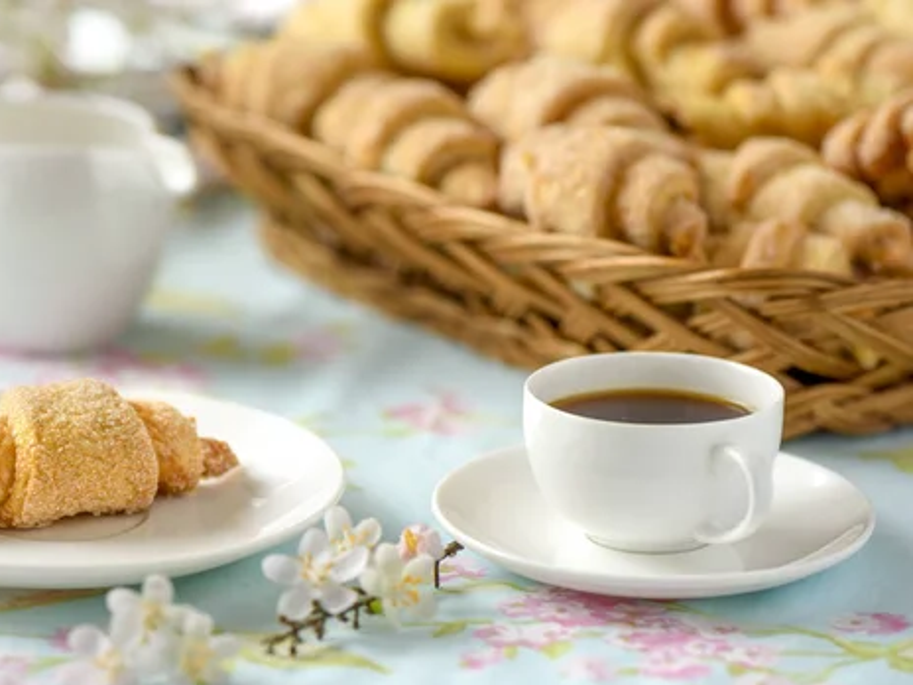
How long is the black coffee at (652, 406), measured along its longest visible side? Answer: Roughly 62mm
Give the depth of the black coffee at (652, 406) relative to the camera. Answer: Roughly 764mm
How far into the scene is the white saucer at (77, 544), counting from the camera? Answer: Roughly 743mm
